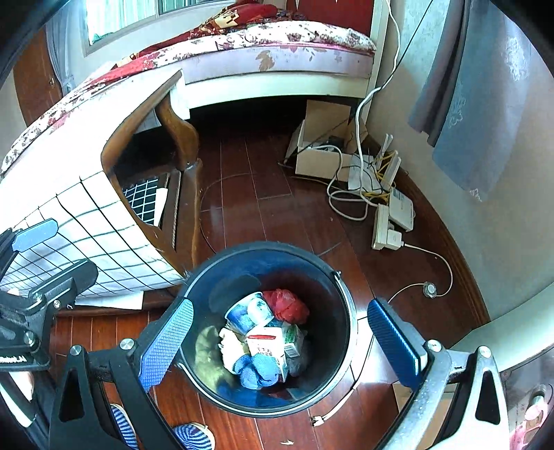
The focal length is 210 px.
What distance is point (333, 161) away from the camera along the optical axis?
66.8cm

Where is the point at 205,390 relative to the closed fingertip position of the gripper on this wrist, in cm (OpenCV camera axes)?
(-8.5, 13.8, 5.8)

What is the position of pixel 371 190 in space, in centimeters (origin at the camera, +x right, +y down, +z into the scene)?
(31.8, -16.4, 67.4)

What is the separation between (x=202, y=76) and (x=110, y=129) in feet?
1.76

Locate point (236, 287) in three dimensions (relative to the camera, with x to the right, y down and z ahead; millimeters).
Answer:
(-75, 86, 365)

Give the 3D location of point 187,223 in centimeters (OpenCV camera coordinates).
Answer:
(-23.8, -3.8, 51.6)

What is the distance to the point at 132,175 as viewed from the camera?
643 mm

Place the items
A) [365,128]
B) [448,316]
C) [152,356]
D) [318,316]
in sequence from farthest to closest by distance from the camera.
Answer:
[365,128] > [448,316] > [318,316] > [152,356]

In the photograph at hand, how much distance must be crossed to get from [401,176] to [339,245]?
40.9 centimetres

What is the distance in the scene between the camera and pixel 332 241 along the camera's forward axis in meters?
0.59

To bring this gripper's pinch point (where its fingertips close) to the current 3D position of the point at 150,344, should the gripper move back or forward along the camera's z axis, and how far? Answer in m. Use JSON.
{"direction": "back", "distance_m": 0.062}

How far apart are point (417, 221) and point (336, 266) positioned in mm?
363

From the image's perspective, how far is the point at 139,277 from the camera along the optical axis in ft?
0.93

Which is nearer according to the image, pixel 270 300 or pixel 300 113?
pixel 270 300

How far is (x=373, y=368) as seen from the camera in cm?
39.4

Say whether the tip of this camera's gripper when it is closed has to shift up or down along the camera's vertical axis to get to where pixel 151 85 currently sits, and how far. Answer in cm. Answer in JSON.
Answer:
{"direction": "up", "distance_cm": 34.4}

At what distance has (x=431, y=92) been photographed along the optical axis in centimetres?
30.2

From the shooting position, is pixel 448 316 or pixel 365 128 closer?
pixel 448 316

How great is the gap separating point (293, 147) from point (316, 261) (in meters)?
0.56

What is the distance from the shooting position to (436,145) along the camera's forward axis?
0.35m

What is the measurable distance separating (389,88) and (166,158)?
890mm

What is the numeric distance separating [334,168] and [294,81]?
34.9cm

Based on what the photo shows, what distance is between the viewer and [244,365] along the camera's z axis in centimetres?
30.4

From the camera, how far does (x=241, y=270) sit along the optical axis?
13.28 inches

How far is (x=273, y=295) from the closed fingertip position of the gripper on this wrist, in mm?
260

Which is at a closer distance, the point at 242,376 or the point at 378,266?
the point at 242,376

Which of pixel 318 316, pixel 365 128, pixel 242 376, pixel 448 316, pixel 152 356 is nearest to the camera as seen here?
pixel 152 356
